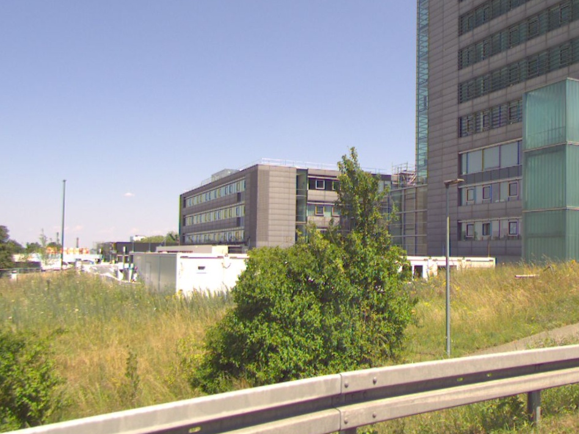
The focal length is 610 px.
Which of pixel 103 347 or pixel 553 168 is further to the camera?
pixel 553 168

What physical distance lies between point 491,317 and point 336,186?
908 cm

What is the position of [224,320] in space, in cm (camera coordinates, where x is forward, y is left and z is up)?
(1607, 169, -263)

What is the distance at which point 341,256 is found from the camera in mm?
15741

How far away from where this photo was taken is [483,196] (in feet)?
194

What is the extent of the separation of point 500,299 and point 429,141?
4520 centimetres

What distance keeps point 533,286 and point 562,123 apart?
9.91 m

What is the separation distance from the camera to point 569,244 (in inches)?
1243

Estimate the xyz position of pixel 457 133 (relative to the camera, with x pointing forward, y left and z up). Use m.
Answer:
(63.13, -17.73, 8.42)

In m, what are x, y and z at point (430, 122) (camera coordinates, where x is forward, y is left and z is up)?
(67.85, -15.97, 10.20)

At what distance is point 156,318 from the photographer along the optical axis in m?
24.3

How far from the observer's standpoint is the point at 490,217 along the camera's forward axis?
5786 centimetres

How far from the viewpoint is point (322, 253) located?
53.4 feet

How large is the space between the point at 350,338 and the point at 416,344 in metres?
4.25

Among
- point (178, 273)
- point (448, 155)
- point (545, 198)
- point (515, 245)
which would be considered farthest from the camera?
point (448, 155)

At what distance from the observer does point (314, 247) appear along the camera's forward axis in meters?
16.6

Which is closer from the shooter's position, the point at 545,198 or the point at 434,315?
the point at 434,315

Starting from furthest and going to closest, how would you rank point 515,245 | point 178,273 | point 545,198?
point 515,245 > point 178,273 > point 545,198

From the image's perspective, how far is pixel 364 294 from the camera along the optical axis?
54.1 feet

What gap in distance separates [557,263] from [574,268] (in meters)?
1.07

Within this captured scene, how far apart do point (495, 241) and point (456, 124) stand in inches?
525

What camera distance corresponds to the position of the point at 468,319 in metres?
21.3

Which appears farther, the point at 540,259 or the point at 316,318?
the point at 540,259
